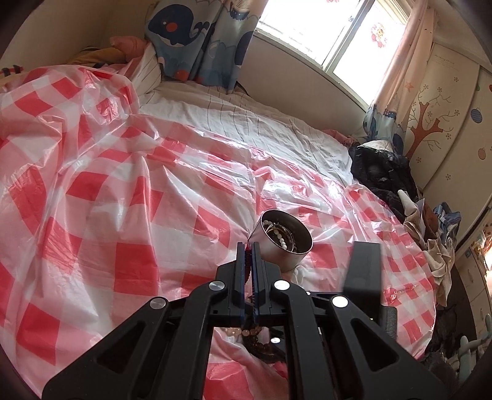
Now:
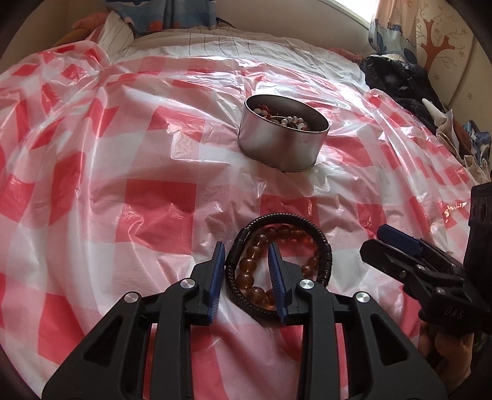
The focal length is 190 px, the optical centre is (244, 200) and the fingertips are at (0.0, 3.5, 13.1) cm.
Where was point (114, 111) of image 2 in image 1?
[159, 196]
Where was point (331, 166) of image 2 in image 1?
[307, 268]
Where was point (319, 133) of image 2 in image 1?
[304, 253]
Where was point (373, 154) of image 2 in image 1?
[339, 257]
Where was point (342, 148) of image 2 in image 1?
[317, 253]
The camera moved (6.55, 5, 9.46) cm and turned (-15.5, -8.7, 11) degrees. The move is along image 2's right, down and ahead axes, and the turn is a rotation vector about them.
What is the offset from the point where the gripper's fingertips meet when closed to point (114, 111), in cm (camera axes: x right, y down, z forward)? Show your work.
Same point in image 1: (159, 196)
Lens distortion: too large to triangulate
Depth by eye ~ 16.7 cm
Right of the camera ~ -15.4 cm
Down from the camera ~ -10.5 cm
Offset = (right, down, depth) - fingertips = (-15.4, -10.5, 16.7) - (0.0, 3.5, 13.1) = (-15.4, -14.0, 3.6) cm
Between the fingers? no
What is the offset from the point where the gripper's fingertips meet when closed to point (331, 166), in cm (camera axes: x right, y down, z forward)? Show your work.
Same point in image 1: (307, 268)
Lens distortion: too large to triangulate
Depth by eye ~ 20.6 cm
Right of the camera ~ 10.2 cm
Down from the camera ~ -4.1 cm
Offset = (right, down, depth) - fingertips = (10.2, -4.1, 20.6) - (0.0, 3.5, 13.1) = (10.2, -7.6, 7.5) cm
Between the fingers? no
